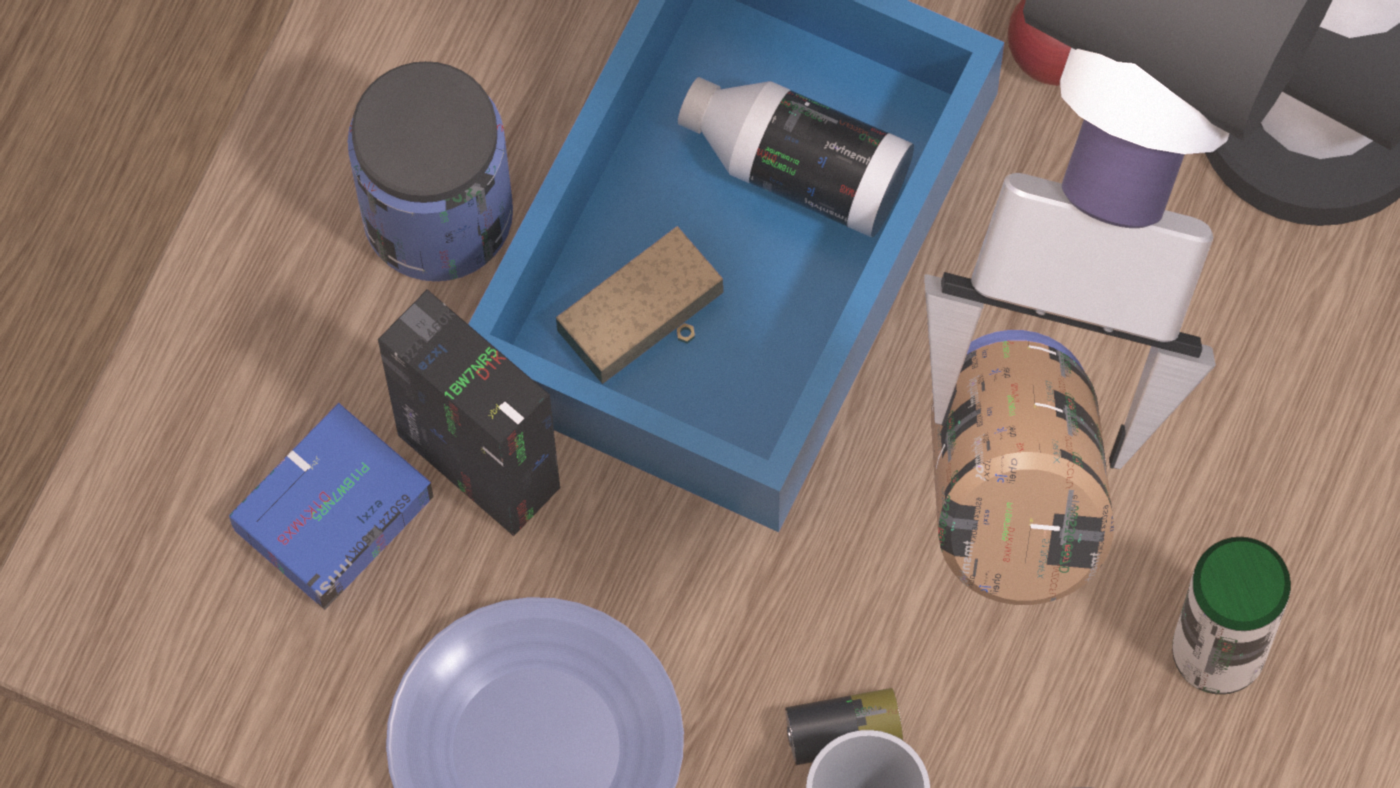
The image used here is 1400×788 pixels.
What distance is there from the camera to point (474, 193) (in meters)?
2.63

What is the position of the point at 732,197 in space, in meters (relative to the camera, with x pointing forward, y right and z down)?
(2.749, 0.019, -0.114)

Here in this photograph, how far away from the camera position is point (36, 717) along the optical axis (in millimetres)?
3453

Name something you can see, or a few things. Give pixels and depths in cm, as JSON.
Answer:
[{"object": "battery", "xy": [839, 721], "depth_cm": 261.2}, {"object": "jar", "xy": [431, 171], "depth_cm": 261.6}]

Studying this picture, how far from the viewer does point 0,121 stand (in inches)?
142.13

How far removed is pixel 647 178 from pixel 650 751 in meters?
0.35

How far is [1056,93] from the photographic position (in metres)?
2.77

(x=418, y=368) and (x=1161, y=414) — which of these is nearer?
(x=1161, y=414)

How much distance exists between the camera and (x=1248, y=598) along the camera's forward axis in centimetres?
252.9

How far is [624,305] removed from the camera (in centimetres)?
270.1

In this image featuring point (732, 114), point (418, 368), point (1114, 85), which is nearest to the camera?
point (1114, 85)

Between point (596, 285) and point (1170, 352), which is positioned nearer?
point (1170, 352)

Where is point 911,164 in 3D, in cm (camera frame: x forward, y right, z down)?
(275.5, 12.3, -13.4)

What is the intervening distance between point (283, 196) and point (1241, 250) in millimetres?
559

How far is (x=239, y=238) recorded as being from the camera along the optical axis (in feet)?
9.01

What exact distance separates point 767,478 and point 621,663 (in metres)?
0.14

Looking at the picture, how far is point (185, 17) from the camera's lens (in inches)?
143.22

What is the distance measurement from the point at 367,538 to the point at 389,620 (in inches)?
1.97
